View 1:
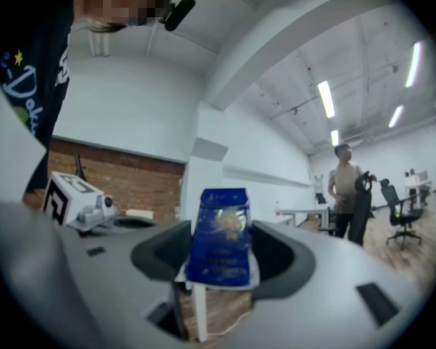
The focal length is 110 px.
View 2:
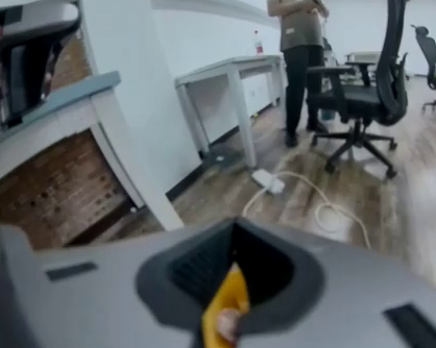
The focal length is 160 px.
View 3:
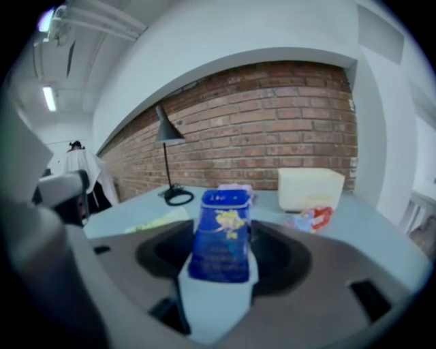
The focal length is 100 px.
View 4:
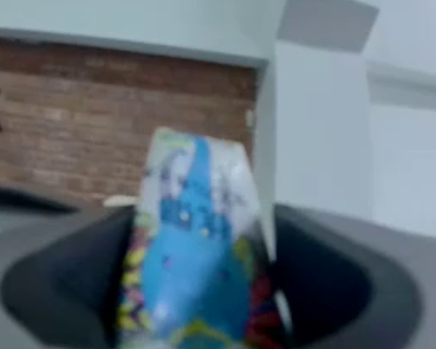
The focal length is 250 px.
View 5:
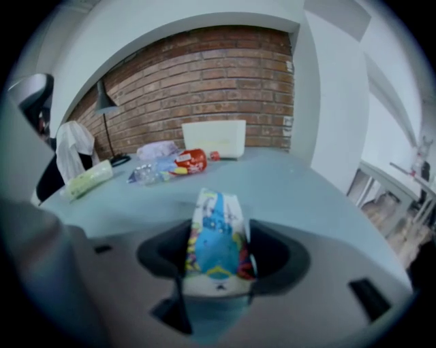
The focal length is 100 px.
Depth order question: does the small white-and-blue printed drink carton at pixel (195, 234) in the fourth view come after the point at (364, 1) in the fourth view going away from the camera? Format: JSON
{"result": false}
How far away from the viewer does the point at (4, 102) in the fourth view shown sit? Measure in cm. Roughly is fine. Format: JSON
{"result_cm": 77}
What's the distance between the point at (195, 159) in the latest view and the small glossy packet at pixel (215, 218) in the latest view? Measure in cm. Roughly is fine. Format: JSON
{"result_cm": 17}
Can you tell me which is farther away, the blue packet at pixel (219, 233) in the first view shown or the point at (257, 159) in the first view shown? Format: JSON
{"result": "point at (257, 159) in the first view shown"}
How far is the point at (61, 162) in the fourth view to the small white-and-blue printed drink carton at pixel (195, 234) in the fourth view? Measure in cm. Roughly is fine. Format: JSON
{"result_cm": 94}
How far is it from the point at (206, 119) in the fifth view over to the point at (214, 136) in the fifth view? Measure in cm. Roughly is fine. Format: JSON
{"result_cm": 25}
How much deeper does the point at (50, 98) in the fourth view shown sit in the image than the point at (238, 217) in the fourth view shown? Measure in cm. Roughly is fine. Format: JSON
{"result_cm": 72}
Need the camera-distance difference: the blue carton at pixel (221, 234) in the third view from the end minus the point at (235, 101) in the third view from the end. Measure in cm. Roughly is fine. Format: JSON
{"result_cm": -39}
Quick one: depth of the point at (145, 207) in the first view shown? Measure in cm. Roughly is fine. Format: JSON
{"result_cm": 91}
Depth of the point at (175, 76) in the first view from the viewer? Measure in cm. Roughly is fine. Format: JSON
{"result_cm": 117}
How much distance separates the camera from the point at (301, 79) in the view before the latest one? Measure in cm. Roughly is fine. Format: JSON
{"result_cm": 84}
